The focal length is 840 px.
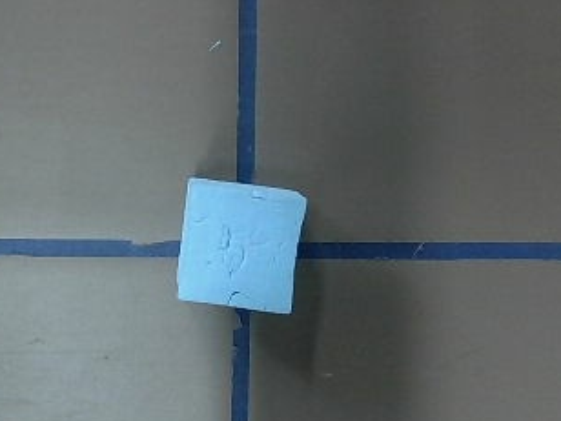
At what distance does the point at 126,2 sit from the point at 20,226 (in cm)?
13.7

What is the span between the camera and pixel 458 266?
0.49 m

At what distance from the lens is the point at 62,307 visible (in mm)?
472

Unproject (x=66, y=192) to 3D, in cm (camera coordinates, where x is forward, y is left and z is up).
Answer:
(46.5, 12.0, 1.0)

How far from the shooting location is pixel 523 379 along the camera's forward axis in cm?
50.4

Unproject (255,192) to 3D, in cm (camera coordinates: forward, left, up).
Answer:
(42.1, 1.2, 0.9)

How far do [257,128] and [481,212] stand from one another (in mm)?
136

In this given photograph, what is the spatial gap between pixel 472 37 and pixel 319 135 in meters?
0.10

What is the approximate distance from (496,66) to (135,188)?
0.21 meters

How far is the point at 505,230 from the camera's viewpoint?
492 mm

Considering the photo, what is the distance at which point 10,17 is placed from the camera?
1.482 ft

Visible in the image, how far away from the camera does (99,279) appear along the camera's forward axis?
473mm

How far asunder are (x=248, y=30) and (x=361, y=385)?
0.700ft

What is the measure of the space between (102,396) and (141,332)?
0.145ft

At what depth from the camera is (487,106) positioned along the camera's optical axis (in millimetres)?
483

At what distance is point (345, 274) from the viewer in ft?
1.59

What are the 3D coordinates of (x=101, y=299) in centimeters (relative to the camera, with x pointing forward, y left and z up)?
(47.4, 10.2, -5.1)

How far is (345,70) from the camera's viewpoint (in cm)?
47.3
